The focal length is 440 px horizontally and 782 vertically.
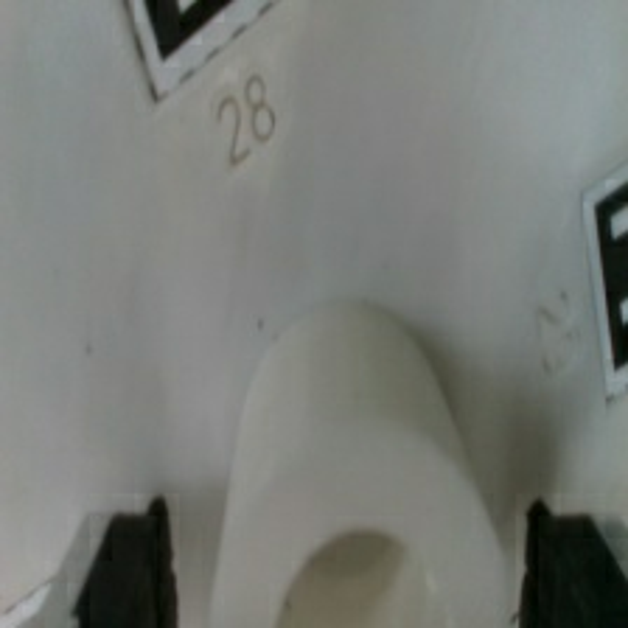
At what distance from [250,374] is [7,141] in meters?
0.045

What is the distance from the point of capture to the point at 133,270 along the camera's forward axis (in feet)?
0.254

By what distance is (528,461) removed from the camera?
0.287 ft

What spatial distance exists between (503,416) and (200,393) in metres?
0.058

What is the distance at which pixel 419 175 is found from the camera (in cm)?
7.6

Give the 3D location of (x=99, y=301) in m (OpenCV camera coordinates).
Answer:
(-0.039, -0.001, 0.078)

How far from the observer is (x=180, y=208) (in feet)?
0.247

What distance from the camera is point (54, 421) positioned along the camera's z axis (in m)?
0.083

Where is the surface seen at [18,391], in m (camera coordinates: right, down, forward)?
(-0.055, 0.008, 0.082)

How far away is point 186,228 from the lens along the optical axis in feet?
0.250

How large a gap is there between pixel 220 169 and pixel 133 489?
4.0 centimetres

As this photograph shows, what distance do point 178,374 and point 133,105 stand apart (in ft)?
0.090

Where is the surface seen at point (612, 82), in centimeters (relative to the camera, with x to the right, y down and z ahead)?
(4.9, -2.1, 7.4)

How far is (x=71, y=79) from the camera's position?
7.1 cm

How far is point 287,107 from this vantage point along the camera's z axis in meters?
0.073

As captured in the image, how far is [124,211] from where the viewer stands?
0.247ft
